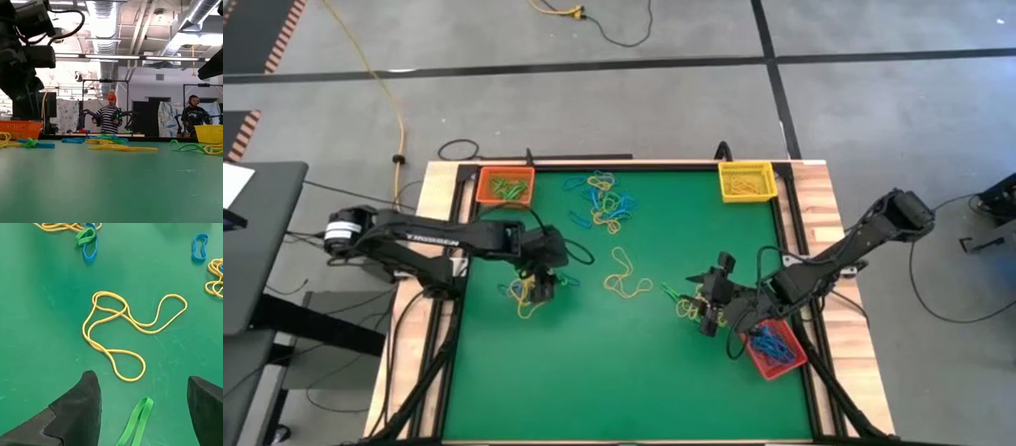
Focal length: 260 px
- Give the depth of the point at 182,348 relative to the camera.
- 28.5 centimeters.
- Give the depth of the point at 184,273 relative to the camera.
- 37.2 centimeters.
- Give the depth of the point at 176,372 relative to the camera.
- 26.4 centimeters.
- Give the depth of the point at 117,439 relative to the camera.
- 21.5 centimeters.
